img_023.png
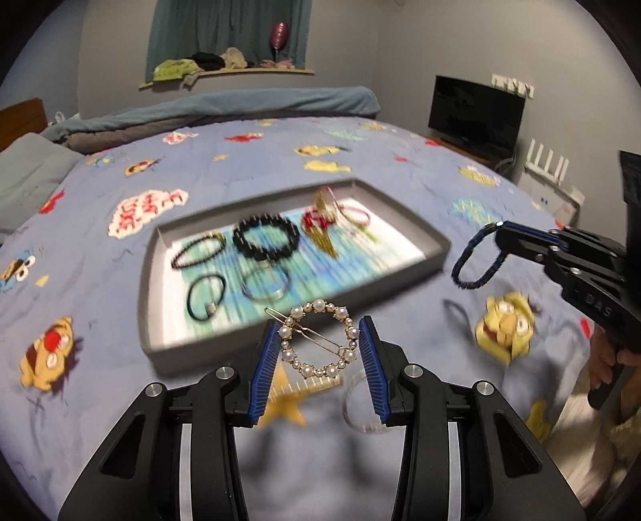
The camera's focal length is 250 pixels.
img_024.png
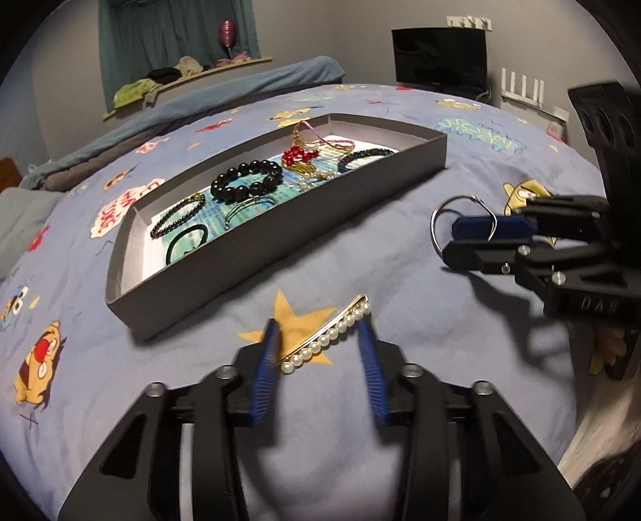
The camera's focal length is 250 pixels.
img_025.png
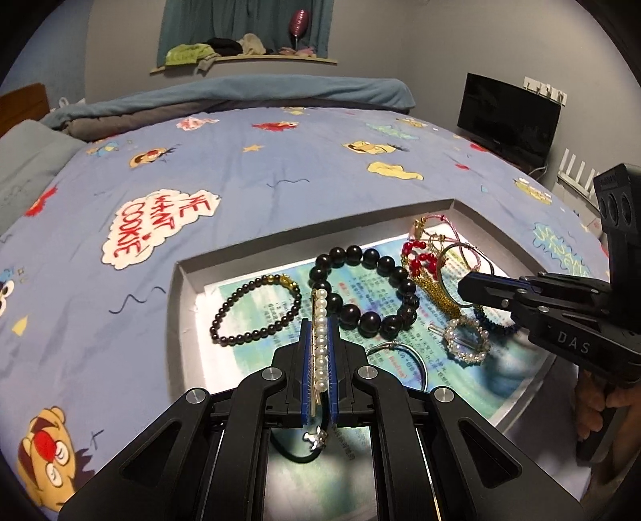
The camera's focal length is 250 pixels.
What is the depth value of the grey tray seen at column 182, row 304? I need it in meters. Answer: 0.149
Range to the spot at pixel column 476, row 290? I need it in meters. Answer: 0.142
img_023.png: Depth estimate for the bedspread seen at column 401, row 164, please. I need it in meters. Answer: 0.548
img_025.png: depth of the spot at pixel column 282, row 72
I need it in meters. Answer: 1.622
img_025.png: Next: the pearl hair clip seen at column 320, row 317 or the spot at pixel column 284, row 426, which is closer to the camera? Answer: spot at pixel column 284, row 426
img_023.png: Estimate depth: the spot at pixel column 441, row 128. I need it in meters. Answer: 1.394
